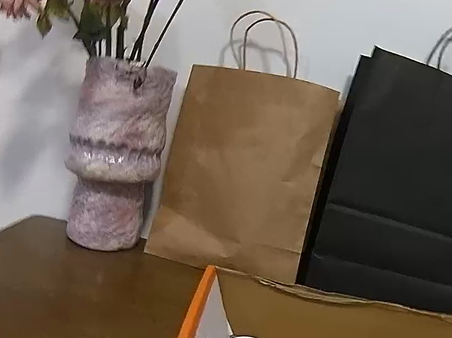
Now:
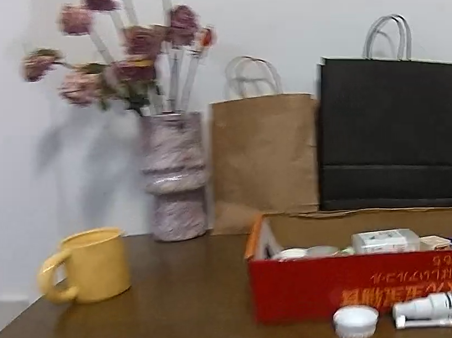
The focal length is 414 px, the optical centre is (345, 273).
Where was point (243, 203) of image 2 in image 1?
[198, 220]
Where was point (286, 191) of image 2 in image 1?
[262, 221]
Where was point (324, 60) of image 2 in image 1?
[373, 51]
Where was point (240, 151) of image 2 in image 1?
[213, 144]
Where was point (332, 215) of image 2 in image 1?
[328, 300]
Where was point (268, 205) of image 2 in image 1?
[230, 235]
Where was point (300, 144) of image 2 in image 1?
[302, 160]
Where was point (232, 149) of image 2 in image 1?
[204, 137]
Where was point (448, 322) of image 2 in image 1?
out of view
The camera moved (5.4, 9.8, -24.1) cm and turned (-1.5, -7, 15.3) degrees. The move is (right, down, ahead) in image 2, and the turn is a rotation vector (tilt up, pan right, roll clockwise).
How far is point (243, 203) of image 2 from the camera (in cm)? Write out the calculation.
Match in image 1: (198, 220)
Lens distortion: too large to triangulate
Estimated depth ≈ 77.2 cm
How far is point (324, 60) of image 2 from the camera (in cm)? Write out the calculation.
Match in image 1: (373, 51)
Lens distortion: too large to triangulate
Estimated depth ≈ 67.1 cm
